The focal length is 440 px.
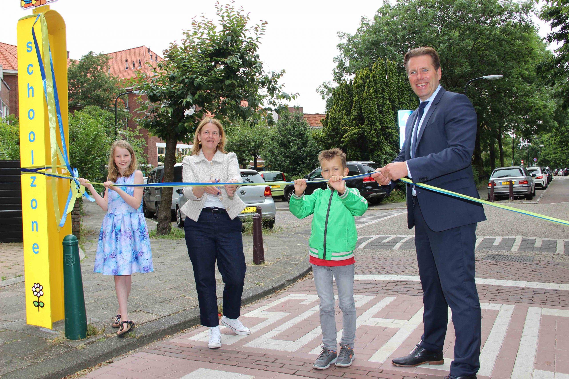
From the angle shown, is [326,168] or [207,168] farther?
[207,168]

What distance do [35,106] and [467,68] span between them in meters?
27.9

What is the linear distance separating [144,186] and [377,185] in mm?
14925

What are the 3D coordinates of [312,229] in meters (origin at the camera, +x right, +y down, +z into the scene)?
(0.22, 0.31, 3.45)

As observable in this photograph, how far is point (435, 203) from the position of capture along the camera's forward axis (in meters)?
2.86

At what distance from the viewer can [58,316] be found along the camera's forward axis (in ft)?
13.7

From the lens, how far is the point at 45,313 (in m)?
4.00

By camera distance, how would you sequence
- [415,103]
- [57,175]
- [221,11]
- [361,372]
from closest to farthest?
[361,372], [57,175], [221,11], [415,103]

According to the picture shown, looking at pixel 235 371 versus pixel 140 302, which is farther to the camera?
pixel 140 302

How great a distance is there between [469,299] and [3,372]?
3245mm

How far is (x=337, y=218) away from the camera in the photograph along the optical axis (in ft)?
10.8

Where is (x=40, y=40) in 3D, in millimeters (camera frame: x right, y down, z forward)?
(-2175, -1333, 3955)

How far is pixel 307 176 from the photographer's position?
1983 cm

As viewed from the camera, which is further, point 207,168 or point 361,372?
point 207,168

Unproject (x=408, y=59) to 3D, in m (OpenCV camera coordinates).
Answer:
(0.86, -0.89, 3.05)

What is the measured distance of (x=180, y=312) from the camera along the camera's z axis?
4.61 meters

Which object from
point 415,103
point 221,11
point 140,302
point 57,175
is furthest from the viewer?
point 415,103

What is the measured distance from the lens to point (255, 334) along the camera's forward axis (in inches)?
162

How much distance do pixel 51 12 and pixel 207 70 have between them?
5494 mm

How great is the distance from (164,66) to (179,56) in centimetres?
57

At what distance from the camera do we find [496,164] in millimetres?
59688

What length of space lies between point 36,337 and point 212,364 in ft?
5.31

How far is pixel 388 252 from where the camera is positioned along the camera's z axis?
27.8 feet
